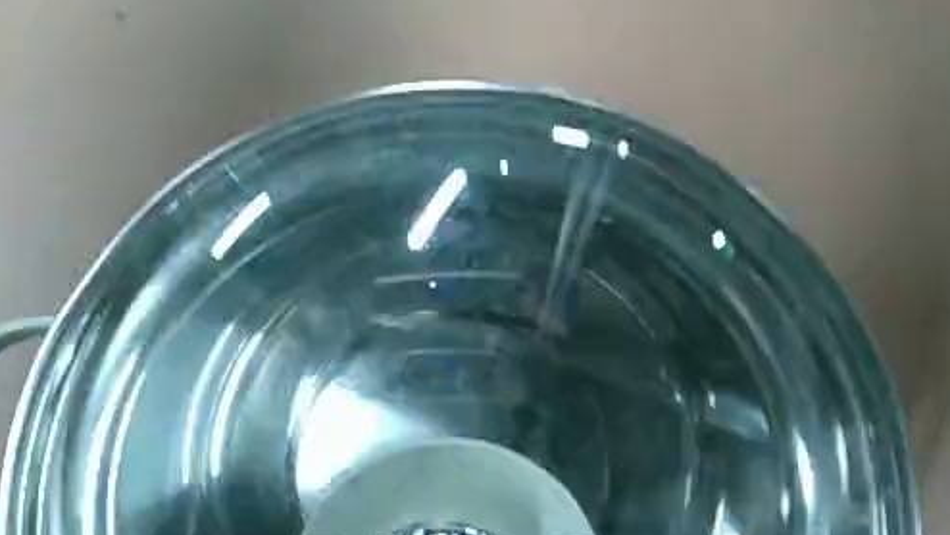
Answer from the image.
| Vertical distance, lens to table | 0.340 m |
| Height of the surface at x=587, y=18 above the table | 0.000 m |
